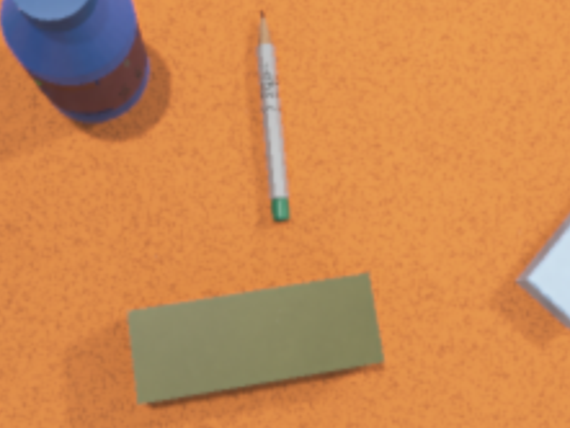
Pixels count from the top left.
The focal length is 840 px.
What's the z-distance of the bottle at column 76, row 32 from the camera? It's about 0.312 m away.
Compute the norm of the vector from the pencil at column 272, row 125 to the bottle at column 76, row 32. Roughly 0.119 m.
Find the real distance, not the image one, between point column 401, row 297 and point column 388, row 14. About 0.143 m apart.
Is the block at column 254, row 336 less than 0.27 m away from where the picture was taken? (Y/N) N
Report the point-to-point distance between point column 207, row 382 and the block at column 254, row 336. About 0.027 m apart.
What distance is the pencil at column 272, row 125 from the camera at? I'd estimate 0.403 m.
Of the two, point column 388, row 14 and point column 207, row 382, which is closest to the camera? Point column 207, row 382, I think.
